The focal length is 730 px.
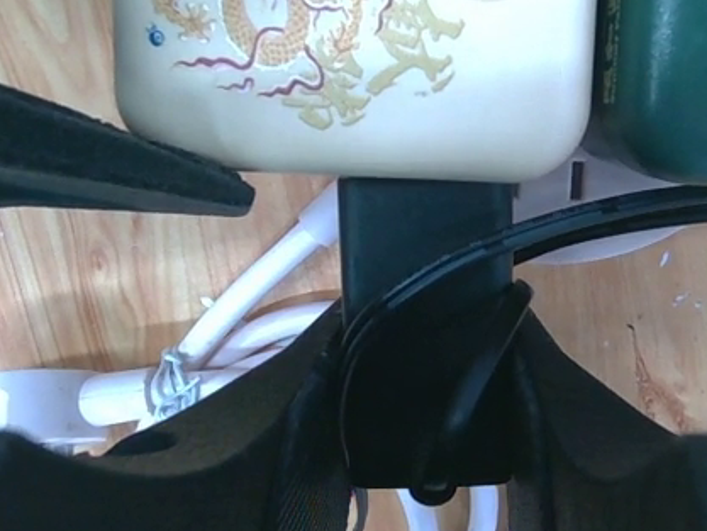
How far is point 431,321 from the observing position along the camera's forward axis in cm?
10.3

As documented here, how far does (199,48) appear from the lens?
0.08 metres

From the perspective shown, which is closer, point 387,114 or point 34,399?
point 387,114

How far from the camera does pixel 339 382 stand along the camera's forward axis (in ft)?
0.35

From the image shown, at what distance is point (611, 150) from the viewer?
0.09 m

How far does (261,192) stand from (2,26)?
2.83 inches

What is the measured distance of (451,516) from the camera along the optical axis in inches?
7.57

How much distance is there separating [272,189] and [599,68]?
0.11m

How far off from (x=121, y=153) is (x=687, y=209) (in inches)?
2.94

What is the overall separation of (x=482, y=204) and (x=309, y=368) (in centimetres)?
3.3

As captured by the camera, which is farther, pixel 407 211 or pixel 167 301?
pixel 167 301

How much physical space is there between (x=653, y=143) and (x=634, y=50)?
1.1cm

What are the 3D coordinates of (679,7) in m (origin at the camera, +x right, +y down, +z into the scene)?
(0.036, -0.028, 0.074)

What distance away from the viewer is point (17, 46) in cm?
18.1

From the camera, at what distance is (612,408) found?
0.280ft

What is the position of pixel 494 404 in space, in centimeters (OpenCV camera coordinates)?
(2.0, 1.9, 10.1)

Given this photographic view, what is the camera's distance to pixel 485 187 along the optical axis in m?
0.10

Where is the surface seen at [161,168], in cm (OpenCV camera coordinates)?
(-2.1, -1.1, 8.4)

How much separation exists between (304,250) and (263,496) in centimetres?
10.3

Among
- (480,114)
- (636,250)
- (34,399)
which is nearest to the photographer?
(480,114)

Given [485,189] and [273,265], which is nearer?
[485,189]

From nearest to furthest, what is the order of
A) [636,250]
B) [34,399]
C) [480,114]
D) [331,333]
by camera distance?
[480,114]
[331,333]
[636,250]
[34,399]

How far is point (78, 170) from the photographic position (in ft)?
0.25
